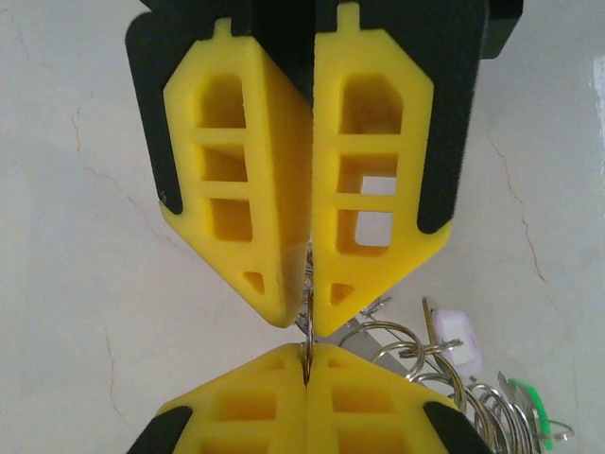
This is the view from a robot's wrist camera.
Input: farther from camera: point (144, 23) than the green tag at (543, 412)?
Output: no
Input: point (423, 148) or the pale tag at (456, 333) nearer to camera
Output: point (423, 148)
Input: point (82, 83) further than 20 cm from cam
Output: yes
